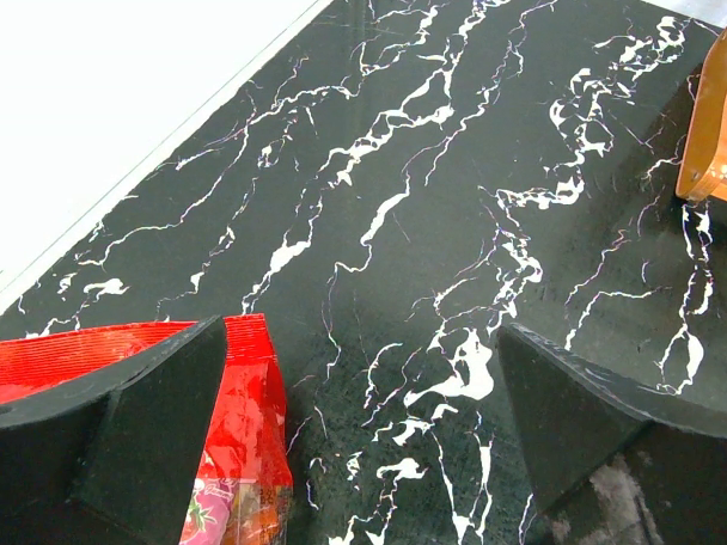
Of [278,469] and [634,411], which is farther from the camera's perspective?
[278,469]

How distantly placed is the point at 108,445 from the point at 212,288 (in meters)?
0.19

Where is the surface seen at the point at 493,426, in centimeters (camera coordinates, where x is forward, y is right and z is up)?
(23.5, 6.6, -7.8)

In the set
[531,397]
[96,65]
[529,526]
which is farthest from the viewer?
[96,65]

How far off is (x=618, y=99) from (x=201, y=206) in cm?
32.4

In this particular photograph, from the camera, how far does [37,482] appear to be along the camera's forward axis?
6.3 cm

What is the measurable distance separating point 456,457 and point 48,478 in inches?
7.70

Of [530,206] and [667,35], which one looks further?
[667,35]

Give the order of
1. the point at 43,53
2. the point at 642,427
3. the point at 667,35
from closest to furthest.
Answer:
1. the point at 642,427
2. the point at 43,53
3. the point at 667,35

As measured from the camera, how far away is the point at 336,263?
278 millimetres

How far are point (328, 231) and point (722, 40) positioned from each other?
0.36 meters

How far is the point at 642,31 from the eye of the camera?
0.41 metres

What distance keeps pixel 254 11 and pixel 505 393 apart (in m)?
0.36

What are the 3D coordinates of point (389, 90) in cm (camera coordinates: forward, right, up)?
(35.3, 2.0, 13.8)

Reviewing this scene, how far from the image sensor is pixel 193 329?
0.430ft

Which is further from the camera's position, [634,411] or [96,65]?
[96,65]

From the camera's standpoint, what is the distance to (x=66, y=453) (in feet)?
0.23

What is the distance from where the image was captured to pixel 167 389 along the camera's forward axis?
0.341ft

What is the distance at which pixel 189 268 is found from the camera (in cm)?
27.2

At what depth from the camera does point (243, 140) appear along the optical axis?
12.70 inches

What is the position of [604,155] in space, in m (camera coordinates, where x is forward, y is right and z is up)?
(0.331, 0.173, 0.084)

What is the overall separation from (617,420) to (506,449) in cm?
16.3

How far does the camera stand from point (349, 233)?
0.29m
